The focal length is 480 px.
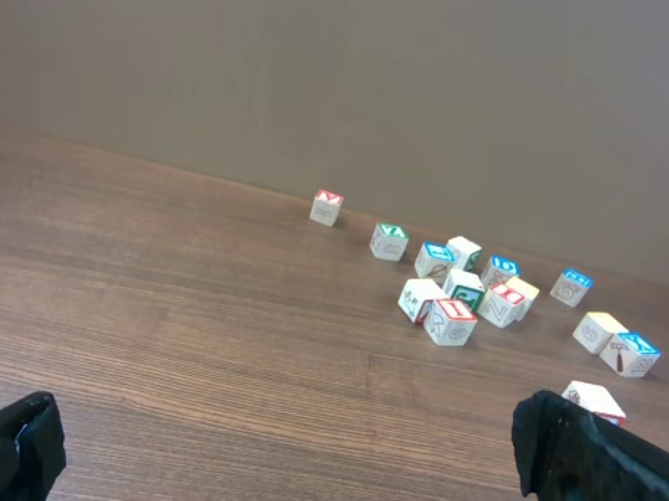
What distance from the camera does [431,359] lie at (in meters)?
0.412

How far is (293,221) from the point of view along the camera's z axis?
1.845 feet

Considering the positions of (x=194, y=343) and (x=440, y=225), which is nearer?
(x=194, y=343)

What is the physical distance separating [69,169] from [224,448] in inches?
15.72

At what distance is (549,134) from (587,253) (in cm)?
19.1

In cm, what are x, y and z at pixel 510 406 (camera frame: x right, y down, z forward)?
(13.9, 12.3, 38.9)

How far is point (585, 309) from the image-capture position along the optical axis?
0.575 meters

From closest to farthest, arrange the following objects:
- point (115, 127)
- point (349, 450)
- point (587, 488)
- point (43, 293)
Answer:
point (587, 488) → point (349, 450) → point (43, 293) → point (115, 127)

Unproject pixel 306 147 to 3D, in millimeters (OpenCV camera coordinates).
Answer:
(-36, -129, 599)

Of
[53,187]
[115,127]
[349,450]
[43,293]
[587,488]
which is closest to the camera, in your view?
[587,488]

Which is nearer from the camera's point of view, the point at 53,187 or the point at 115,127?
the point at 53,187

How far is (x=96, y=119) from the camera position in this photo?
572 mm

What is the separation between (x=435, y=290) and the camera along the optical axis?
0.454 metres

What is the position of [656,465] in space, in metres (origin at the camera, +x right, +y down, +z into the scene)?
(0.044, 0.029, 0.068)

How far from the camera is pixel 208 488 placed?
25.5cm

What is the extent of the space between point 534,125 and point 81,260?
0.526m

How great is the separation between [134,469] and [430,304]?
11.07 inches

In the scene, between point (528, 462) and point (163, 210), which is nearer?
point (528, 462)

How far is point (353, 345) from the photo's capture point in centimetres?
39.7

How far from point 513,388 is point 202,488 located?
0.889ft

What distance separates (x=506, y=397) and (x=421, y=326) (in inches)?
3.64

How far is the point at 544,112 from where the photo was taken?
0.588 m

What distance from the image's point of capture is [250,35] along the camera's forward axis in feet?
1.746
